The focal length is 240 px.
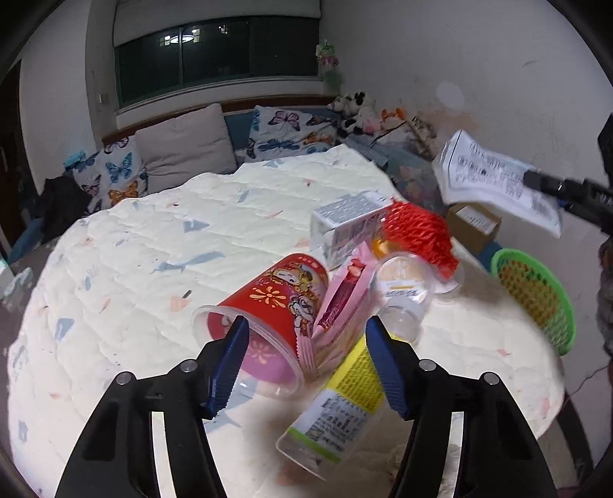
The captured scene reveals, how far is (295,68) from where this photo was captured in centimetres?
181.3

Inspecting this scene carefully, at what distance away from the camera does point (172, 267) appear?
28.5 cm

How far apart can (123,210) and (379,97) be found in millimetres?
1679

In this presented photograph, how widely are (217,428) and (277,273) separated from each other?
142 mm

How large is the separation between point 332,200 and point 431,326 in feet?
0.916

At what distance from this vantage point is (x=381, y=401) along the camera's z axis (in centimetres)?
12.4

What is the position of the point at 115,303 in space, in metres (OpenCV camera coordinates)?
(-0.251, 0.057, 0.234)

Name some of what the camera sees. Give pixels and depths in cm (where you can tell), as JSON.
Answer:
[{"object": "red foam net", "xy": [418, 230]}, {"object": "pink wrapper", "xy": [341, 307]}, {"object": "white carton", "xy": [345, 226], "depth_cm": 24.8}, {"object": "red paper cup", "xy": [280, 307], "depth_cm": 15.3}, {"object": "quilted bed cover", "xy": [161, 249], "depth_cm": 31.2}, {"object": "small sealed cup", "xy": [402, 280], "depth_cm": 22.6}]

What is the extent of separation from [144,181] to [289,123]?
102.6 cm

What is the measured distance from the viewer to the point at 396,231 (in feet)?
0.805

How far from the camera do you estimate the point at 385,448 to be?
135 mm

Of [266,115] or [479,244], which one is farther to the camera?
[266,115]

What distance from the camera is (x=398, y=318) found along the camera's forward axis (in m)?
0.190

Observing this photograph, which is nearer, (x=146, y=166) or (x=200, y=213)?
(x=200, y=213)

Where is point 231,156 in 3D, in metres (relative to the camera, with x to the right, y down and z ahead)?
(-0.478, -0.674, 1.367)

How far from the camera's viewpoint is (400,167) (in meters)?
1.035

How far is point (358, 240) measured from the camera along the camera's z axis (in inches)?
11.01

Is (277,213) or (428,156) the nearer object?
(277,213)
